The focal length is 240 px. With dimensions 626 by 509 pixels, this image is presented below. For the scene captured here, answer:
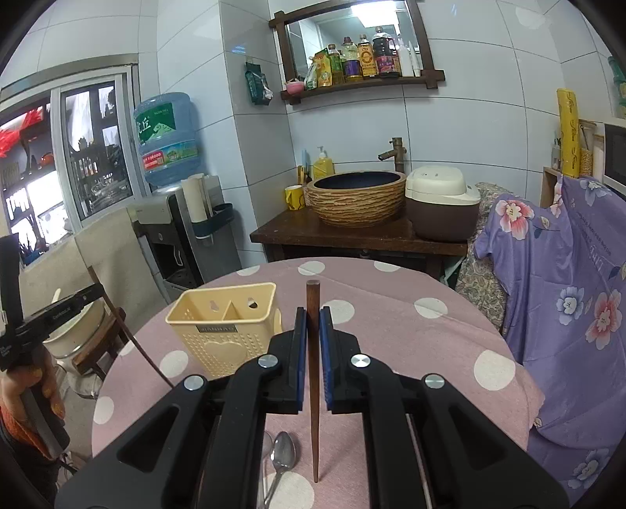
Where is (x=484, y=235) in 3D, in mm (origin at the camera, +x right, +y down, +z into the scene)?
(511, -54, 578)

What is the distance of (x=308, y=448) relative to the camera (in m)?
0.225

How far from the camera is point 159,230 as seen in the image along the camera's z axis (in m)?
0.844

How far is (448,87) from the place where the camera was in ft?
2.364

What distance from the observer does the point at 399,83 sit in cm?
77.3

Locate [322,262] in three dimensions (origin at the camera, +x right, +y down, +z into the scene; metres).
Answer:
(0.028, 0.025, 0.644)

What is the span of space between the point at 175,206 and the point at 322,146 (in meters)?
0.736

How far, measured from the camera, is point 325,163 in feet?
3.559

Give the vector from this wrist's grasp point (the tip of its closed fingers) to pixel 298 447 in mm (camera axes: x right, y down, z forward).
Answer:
(-18, 206, 99)

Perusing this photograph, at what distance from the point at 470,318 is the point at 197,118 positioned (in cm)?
117.0

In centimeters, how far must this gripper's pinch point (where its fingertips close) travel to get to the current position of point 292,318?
34.9

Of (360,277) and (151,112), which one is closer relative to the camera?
(360,277)

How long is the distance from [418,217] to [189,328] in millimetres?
614

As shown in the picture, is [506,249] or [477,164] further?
[477,164]

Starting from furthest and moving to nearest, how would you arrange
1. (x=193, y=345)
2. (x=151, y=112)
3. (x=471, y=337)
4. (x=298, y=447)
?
1. (x=151, y=112)
2. (x=471, y=337)
3. (x=193, y=345)
4. (x=298, y=447)

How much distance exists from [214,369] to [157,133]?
863 mm

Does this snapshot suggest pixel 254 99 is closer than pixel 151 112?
No

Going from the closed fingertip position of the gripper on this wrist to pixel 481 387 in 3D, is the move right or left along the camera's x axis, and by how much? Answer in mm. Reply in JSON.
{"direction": "right", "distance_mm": 239}

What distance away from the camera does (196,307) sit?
0.315 metres

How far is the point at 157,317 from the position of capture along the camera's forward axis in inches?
19.95

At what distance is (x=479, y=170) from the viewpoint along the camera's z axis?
83.8cm

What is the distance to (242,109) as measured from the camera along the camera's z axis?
2.676ft

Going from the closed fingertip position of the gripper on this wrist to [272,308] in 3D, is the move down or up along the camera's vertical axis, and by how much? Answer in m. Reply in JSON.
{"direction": "down", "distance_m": 0.026}

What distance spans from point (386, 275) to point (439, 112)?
0.804 m

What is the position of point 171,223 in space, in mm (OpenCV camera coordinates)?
(-519, -111, 780)

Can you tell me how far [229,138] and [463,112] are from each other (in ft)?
3.274

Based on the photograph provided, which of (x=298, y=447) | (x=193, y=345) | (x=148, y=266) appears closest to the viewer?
(x=298, y=447)
